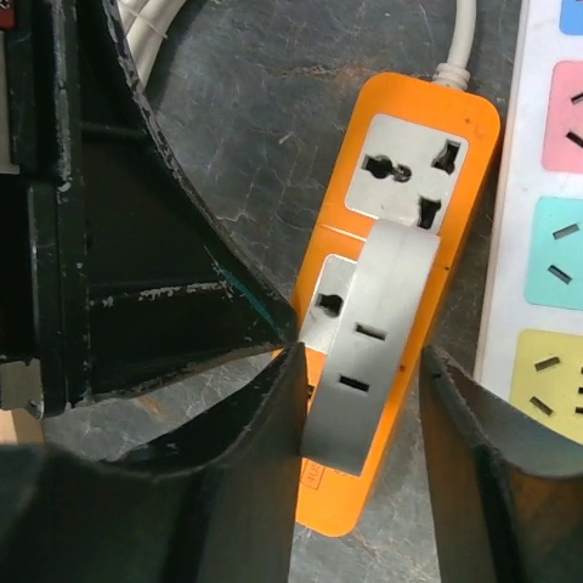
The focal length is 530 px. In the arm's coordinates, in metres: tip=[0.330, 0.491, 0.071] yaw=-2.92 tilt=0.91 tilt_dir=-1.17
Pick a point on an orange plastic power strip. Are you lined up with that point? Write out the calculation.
Orange plastic power strip: at (456, 112)
Going straight down, the gripper lands at: (363, 352)
Error right in the picture ≈ 0.024 m
Error up in the picture ≈ 0.076 m
Picture right, in the arm's axes = (cos(yaw), sin(yaw)) = (cos(-2.92), sin(-2.92)) = (-0.976, -0.220)
Picture up, in the arm's axes = (-sin(yaw), cos(yaw)) = (0.220, -0.976)
Move = error right · picture right + error up · picture up = 0.024 · (-0.976, -0.220) + 0.076 · (0.220, -0.976) = (-0.007, -0.079) m
Target = tip + move = (0.330, 0.491) + (-0.007, -0.079) = (0.323, 0.412) m
Distance to move = √((-0.007)² + (-0.079)²) = 0.079 m
Lined up (within 0.02 m)? 0.079 ≥ 0.02, so no
